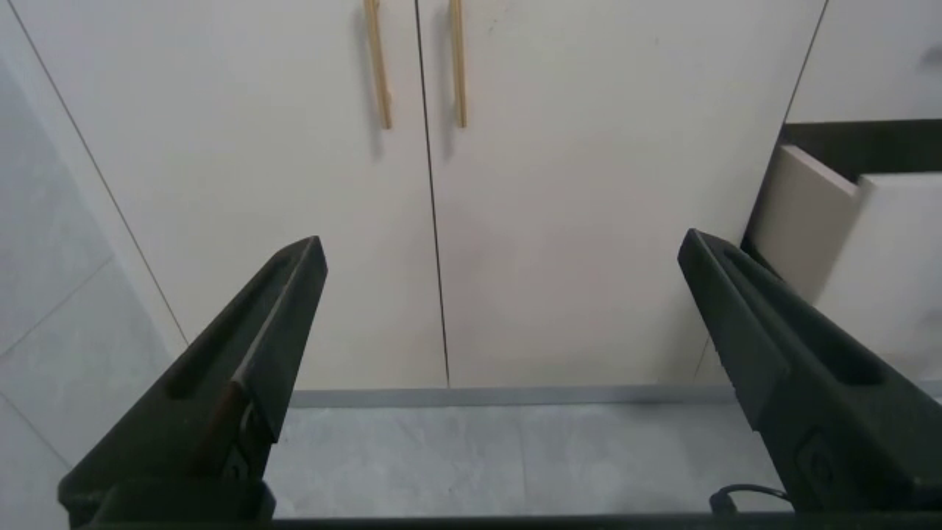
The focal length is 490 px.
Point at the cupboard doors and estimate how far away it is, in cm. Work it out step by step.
Pixel: (440, 175)
Opposite edges: (434, 193), (757, 193)
Size in pixels = 757 − 434 = 323 px
Real size ≈ 36.9 cm
Depth = focal length × real size / size in pixels = 490 × 36.9 / 323 = 56.0 cm
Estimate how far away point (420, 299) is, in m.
0.643
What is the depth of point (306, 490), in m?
0.724
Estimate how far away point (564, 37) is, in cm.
45.4
